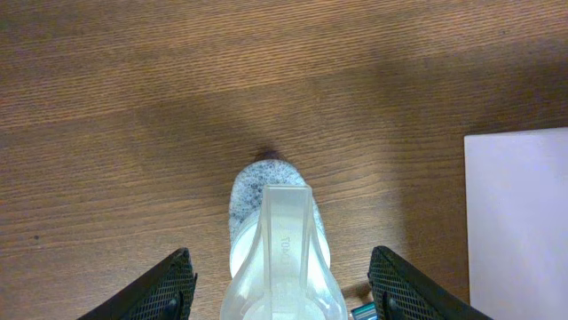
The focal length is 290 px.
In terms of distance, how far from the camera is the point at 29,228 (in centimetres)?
23.9

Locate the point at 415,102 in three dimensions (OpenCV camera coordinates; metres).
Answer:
(0.109, -0.048, 0.240)

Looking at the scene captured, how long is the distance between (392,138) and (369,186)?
1.75 inches

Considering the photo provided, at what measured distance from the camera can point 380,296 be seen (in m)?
0.087

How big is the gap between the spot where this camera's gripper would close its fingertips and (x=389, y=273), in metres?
0.034

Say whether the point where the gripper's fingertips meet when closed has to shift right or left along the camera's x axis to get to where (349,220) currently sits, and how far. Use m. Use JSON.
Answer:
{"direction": "right", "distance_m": 0.056}

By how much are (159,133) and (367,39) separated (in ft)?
0.620

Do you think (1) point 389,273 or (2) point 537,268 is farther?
(2) point 537,268

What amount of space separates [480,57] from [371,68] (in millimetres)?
93

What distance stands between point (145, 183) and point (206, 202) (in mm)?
53

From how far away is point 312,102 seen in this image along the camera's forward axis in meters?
0.239

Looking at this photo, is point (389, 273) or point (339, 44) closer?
point (389, 273)

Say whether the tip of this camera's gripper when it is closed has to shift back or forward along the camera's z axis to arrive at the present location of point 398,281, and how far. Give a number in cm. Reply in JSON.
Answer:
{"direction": "back", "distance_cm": 2.1}

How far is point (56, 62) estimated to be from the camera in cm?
23.3

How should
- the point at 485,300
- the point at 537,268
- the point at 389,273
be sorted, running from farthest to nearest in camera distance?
the point at 485,300
the point at 537,268
the point at 389,273

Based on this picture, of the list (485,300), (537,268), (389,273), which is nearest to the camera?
(389,273)

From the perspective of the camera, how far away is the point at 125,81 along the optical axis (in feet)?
0.772

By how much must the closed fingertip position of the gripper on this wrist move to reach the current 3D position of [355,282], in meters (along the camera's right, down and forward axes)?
(0.062, 0.071, 0.153)

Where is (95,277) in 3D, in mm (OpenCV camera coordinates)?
(-161, 99, 242)

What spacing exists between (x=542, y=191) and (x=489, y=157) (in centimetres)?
4.8

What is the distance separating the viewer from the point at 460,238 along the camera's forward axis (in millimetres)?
248

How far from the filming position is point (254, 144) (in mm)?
241

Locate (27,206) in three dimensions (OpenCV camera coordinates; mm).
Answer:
(-215, 38, 238)

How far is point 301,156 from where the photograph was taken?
24.2 cm

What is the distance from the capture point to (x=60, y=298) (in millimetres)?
242

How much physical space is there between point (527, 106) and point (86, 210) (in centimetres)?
38.3
